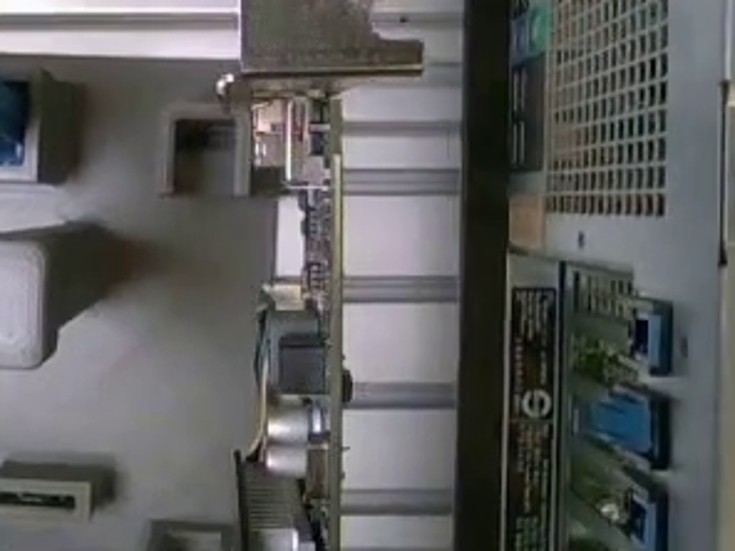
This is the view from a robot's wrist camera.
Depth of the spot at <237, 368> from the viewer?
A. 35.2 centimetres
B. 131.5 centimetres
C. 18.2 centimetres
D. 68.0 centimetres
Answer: A
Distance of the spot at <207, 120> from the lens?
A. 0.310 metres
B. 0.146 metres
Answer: A
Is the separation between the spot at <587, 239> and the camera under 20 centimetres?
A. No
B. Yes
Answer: A
